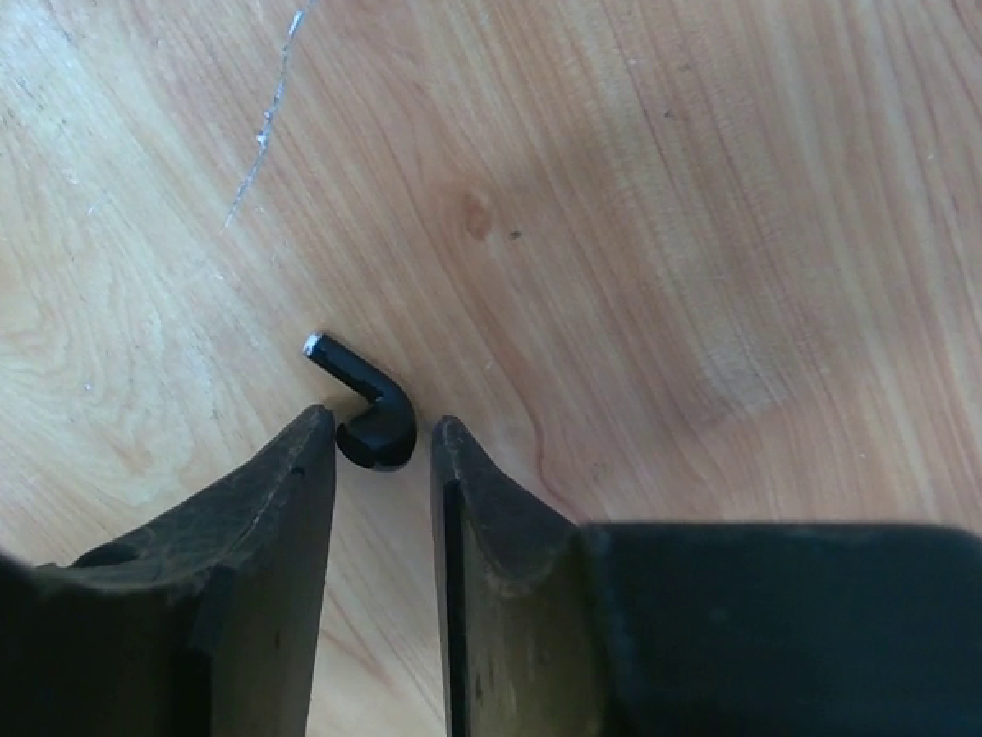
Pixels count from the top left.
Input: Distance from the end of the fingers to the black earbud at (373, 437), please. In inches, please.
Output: 0.1 inches.
